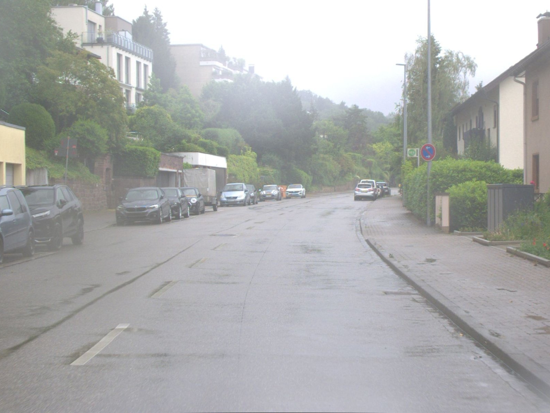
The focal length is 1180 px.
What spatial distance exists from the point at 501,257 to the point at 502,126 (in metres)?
47.0

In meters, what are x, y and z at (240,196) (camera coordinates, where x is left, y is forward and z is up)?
(2.31, 79.49, 0.67)

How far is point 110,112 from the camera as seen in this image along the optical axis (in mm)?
62965

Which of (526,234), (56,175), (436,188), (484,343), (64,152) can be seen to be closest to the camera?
(484,343)

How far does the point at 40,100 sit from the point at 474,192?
3355cm

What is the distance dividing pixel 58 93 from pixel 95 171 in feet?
22.5

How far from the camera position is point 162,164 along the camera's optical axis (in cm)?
6710

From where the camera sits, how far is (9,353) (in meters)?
11.1

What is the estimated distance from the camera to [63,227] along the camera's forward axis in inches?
1141

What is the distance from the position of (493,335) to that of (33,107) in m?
46.2

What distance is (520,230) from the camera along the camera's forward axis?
2772 cm

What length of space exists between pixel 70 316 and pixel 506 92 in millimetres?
55519

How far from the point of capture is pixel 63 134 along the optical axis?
177ft

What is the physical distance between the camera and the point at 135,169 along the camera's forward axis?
66.0 metres

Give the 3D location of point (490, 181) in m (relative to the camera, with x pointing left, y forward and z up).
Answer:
(-6.88, 37.59, 0.80)

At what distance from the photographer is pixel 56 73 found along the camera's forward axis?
61.7m

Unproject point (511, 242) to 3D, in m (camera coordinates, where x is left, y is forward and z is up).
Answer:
(-5.39, 26.85, -0.80)

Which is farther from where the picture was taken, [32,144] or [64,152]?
[64,152]

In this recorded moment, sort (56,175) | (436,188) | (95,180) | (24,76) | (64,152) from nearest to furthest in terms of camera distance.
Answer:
(436,188) → (56,175) → (64,152) → (95,180) → (24,76)

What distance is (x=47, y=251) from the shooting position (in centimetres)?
2835

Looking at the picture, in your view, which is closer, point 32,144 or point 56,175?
point 32,144

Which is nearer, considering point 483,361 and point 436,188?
point 483,361

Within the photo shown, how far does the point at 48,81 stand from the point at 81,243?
116 ft
